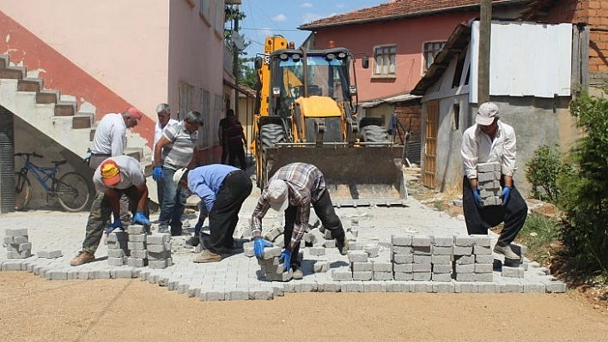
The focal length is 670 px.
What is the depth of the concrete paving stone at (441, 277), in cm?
725.0
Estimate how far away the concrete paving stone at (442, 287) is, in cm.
710.9
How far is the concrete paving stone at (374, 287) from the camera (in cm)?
707.4
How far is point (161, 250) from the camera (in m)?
7.793
